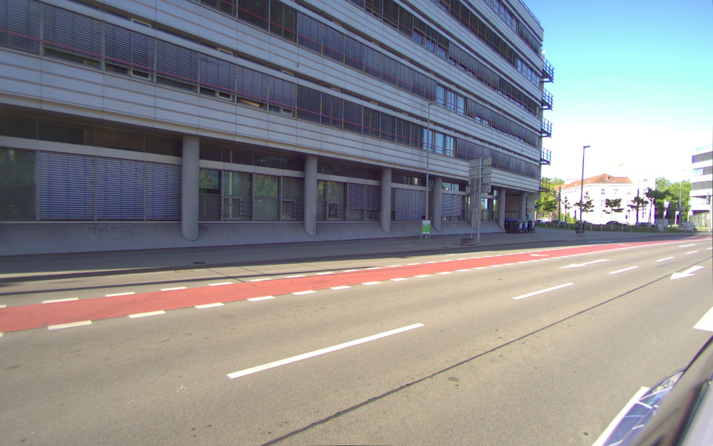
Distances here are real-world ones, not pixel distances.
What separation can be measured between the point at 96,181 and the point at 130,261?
137 inches

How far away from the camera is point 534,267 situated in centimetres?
1204

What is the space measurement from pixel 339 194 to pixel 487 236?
43.0ft

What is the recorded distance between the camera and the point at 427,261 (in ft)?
44.9

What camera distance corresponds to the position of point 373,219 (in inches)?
899

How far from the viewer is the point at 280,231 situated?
17.3 meters

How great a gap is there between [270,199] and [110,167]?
6.71 metres

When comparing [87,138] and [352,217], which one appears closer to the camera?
[87,138]

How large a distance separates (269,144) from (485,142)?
69.0 feet

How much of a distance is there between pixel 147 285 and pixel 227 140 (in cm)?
852

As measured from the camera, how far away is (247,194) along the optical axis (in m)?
17.0

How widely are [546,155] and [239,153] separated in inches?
1525

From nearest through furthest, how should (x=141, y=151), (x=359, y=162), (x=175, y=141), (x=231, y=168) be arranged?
1. (x=141, y=151)
2. (x=175, y=141)
3. (x=231, y=168)
4. (x=359, y=162)

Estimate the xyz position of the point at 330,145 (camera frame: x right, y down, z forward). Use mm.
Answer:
(-1063, -3509, 18443)

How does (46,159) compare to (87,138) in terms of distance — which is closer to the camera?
(46,159)

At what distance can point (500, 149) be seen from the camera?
3311 cm

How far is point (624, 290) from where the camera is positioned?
313 inches

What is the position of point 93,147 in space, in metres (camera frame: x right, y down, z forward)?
(-8.76, -2.31, 12.51)

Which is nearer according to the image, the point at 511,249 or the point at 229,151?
the point at 229,151

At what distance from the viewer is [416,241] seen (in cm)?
2173

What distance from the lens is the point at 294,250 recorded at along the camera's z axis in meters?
15.3

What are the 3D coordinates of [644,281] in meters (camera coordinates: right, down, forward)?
(7.21, 1.50, 9.09)

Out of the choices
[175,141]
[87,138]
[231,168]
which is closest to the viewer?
[87,138]
